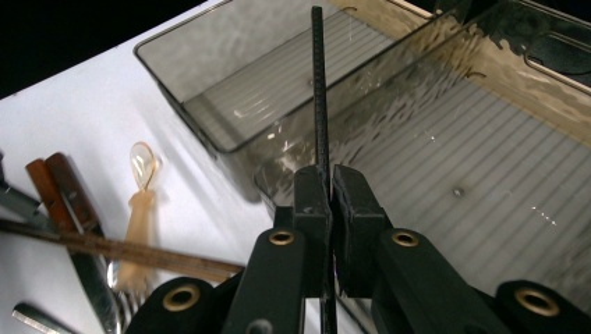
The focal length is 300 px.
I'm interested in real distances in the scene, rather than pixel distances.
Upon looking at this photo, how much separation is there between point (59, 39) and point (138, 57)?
9.11 inches

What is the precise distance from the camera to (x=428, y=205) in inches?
9.17

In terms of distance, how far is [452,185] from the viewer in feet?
0.786

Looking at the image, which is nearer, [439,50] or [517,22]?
[439,50]

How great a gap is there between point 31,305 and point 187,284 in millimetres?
256

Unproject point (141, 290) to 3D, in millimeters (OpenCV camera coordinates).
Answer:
(-110, 88, 215)

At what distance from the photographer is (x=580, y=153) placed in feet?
0.795

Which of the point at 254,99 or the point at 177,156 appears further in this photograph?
the point at 254,99

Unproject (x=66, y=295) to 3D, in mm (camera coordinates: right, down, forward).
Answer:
(-173, 97, 227)

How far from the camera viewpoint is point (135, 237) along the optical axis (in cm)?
23.2

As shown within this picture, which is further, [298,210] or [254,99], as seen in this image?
[254,99]

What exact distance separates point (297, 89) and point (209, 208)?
14.8 cm

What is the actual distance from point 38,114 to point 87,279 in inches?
8.78

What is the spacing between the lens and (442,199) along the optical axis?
23.4 centimetres

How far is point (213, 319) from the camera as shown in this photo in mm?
55

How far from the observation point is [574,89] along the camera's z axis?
0.802 feet

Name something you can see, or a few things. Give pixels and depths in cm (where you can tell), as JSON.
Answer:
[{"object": "black chopstick", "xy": [319, 84]}, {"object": "pale spoon", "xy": [140, 202], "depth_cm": 24.9}]

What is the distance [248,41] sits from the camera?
1.066ft
